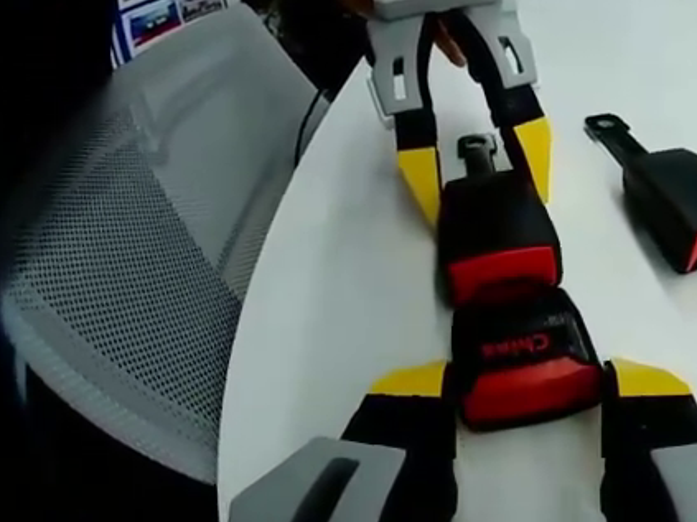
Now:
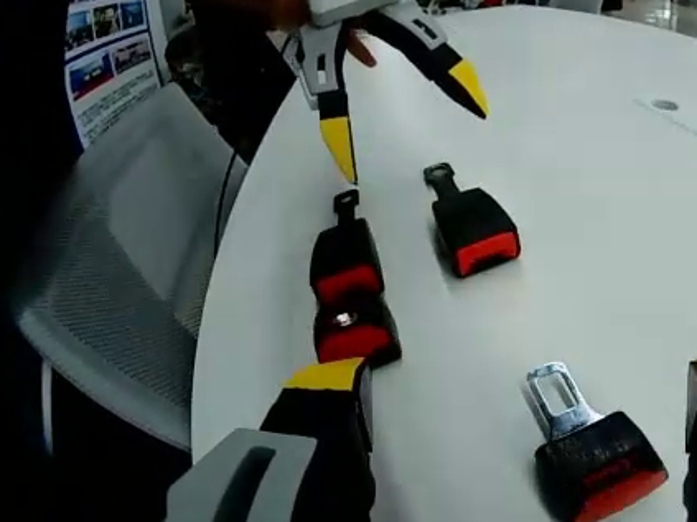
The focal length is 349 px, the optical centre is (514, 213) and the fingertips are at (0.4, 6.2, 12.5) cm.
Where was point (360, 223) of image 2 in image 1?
[513, 179]
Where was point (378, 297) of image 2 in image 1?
[560, 291]
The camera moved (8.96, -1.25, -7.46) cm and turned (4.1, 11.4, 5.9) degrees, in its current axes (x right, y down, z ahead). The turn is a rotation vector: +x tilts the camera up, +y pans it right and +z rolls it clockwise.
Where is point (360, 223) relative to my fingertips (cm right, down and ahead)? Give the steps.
In image 1: (513, 179)
Lens distortion: too large to triangulate
Depth by eye ~ 26.1 cm
Right of the camera ~ -12.4 cm
Down from the camera ~ 0.8 cm
Offset = (right, down, depth) - fingertips = (-12.4, 0.8, 26.1) - (0.4, 6.2, 12.5) = (-12.8, -5.4, 13.6) cm
If I closed now, would that point be between the fingertips? no
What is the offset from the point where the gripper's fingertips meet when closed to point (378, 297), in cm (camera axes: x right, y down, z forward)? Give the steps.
In image 1: (560, 291)
Lens distortion: too large to triangulate
Depth by eye ~ 20.9 cm
Right of the camera ~ -8.8 cm
Down from the camera ~ 5.5 cm
Offset = (right, down, depth) - fingertips = (-8.8, 5.5, 20.9) - (0.4, 6.2, 12.5) = (-9.2, -0.7, 8.4) cm
If I closed now, would that point be between the fingertips? no
